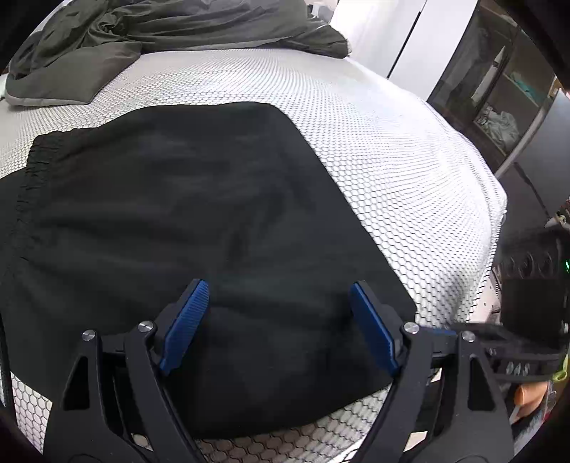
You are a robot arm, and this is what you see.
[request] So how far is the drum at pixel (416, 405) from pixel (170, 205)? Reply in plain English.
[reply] No drum in view, so I can't say.
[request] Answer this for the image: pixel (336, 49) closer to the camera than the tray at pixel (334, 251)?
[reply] I can't see the tray here.
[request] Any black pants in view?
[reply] Yes.
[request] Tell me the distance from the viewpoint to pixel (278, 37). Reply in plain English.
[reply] The depth is 728 mm.
